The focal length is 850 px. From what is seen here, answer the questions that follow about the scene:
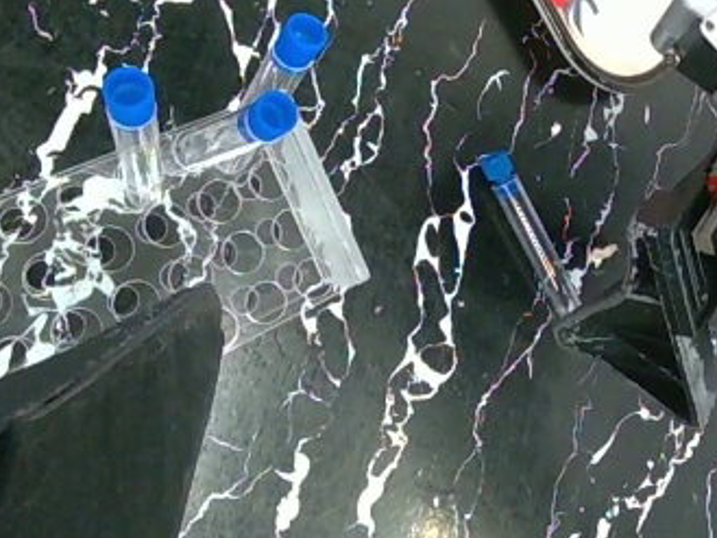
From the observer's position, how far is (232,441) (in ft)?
1.08

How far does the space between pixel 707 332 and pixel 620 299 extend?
0.112ft

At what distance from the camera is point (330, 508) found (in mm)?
346

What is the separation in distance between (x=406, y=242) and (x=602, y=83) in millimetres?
121

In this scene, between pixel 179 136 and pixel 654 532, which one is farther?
pixel 654 532

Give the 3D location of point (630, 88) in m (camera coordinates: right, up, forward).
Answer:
(0.130, 0.086, 0.388)

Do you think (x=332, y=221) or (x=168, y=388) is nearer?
(x=168, y=388)

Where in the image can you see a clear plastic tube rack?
(112, 255)

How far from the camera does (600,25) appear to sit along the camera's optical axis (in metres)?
0.40

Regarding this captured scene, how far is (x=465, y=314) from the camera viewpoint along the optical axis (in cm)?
37.0

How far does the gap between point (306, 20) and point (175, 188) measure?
0.10 meters

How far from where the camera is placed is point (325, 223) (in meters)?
0.34

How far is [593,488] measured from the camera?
1.309 ft

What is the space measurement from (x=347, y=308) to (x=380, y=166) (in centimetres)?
6.0

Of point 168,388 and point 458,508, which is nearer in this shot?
point 168,388

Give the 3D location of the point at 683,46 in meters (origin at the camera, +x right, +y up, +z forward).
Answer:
(0.098, 0.067, 0.242)

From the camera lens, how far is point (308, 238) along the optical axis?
13.26 inches

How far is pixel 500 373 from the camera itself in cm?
37.8
